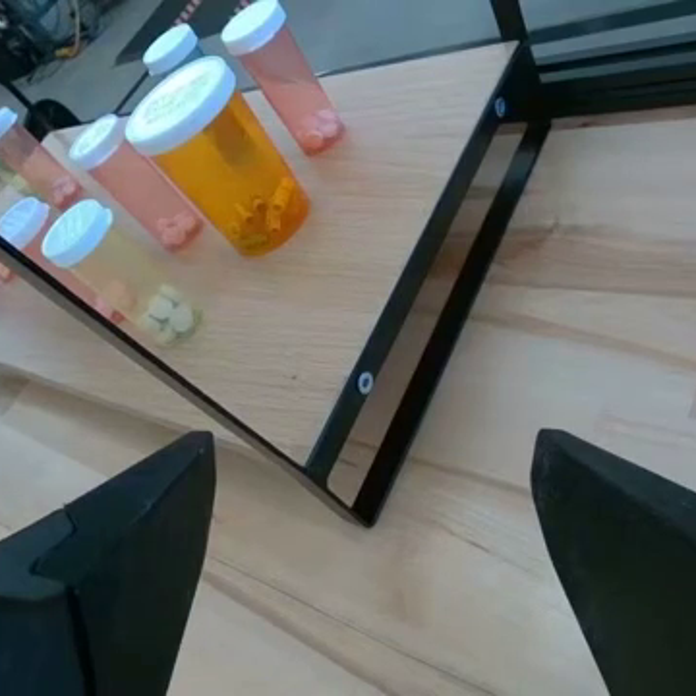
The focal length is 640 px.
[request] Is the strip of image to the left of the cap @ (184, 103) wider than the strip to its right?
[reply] no
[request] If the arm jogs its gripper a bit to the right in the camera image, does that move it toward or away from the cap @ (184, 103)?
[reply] away from
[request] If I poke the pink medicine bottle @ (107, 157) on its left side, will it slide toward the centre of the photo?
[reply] yes
